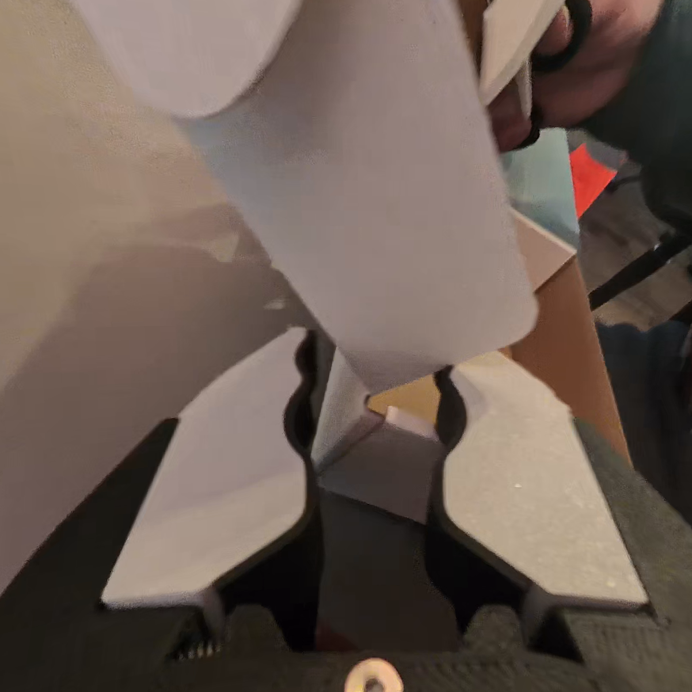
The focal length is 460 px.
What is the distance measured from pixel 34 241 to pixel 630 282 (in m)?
0.78

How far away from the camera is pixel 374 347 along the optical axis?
0.10 metres

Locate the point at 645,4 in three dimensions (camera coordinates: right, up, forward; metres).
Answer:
(0.167, 0.187, 0.256)

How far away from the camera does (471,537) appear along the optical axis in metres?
0.07

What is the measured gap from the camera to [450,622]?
0.564ft

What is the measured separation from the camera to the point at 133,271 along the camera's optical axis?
0.629 ft

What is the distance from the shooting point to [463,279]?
8.3 cm

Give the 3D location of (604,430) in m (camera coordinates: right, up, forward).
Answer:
(0.121, -0.040, 0.206)

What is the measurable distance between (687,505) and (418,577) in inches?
6.88

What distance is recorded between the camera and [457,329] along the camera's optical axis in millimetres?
94

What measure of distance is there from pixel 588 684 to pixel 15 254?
204 mm

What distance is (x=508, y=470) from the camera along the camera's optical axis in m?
0.08

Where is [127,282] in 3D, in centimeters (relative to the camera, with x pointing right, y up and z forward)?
(-8.3, 2.3, 18.8)

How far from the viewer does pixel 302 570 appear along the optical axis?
0.07 metres

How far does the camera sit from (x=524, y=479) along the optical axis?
0.08 m

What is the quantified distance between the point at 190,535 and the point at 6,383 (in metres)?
0.12
